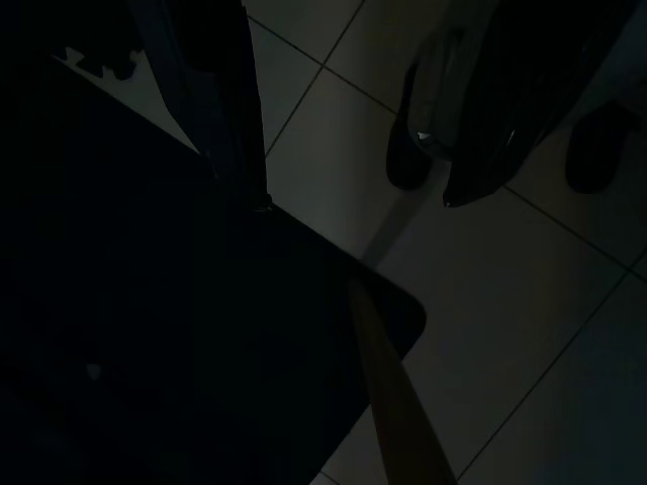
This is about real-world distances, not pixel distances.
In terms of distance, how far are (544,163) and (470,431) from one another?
18.35 inches

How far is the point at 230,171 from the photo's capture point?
0.087 metres

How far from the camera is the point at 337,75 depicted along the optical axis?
25.25 inches

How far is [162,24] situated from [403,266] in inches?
24.79

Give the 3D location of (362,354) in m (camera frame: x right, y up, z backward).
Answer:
(0.045, -0.125, -0.480)

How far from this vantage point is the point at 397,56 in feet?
2.053

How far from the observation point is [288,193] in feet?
2.218

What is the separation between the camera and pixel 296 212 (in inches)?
26.73

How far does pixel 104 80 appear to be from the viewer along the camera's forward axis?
698 mm

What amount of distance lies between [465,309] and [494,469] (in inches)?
11.65

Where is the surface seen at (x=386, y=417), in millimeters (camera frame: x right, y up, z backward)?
(56, -151, -359)

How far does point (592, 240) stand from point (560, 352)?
18.8 cm

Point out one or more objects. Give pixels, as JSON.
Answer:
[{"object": "tiled floor", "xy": [485, 323]}]

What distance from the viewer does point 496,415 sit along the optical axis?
2.253ft

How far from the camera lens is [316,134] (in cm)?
65.7
